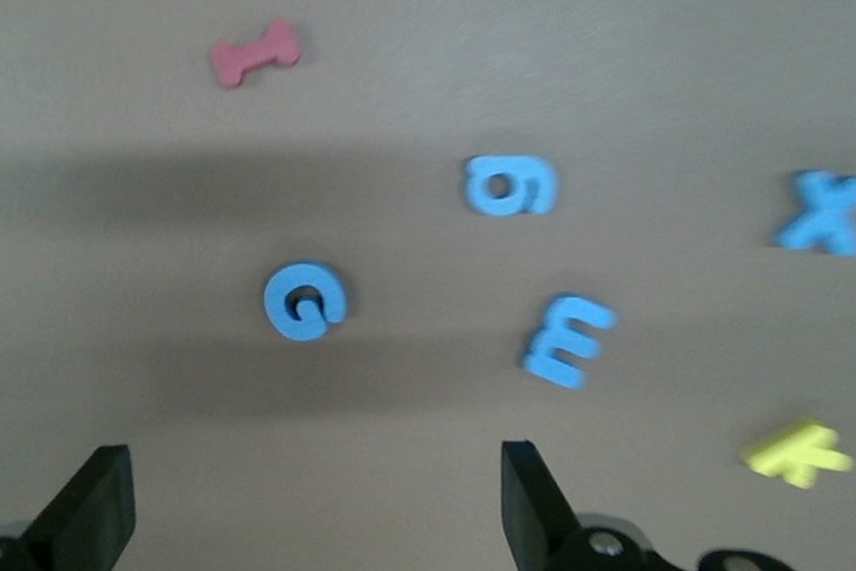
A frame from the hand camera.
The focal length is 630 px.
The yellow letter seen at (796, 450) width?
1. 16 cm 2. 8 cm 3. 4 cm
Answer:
3
